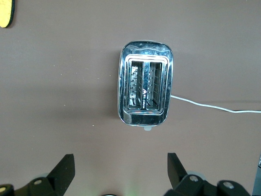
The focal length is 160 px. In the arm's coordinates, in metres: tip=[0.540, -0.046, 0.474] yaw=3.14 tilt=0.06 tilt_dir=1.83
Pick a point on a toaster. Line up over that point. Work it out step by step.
Toaster: pixel (144, 91)
Going straight down, the gripper lands at: (125, 101)
Offset right in the image ≈ 0.058 m
Offset up in the image ≈ 0.026 m
Image right, in the arm's axes = (cos(yaw), sin(yaw)) = (cos(3.14), sin(3.14)) = (-1.000, 0.002)
Image up, in the arm's axes = (-sin(yaw), cos(yaw)) = (-0.002, -1.000)
Move = offset right × image right + offset up × image up = 0.058 × (-1.000, 0.002) + 0.026 × (-0.002, -1.000) = (-0.058, -0.026) m
Target = tip + move = (0.540, -0.046) + (-0.058, -0.026) = (0.482, -0.072) m
Length of the move = √((-0.058)² + (-0.026)²) = 0.064 m
Lined up already (within 0.02 m)? 0.064 ≥ 0.02, so no
